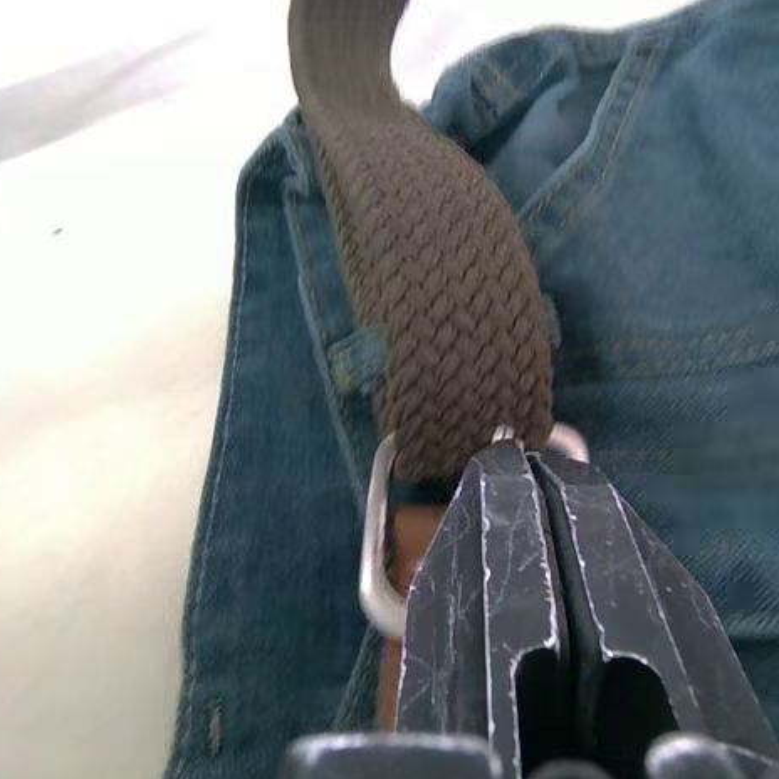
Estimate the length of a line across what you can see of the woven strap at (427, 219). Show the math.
Actual span: about 3.5 cm
Edge pixels: (338, 242), (506, 200)
Span in the image = sqrt((506 - 338)^2 + (242 - 200)^2) = 173 px
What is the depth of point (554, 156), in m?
0.193
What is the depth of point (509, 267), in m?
0.115
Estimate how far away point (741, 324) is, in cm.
15.6
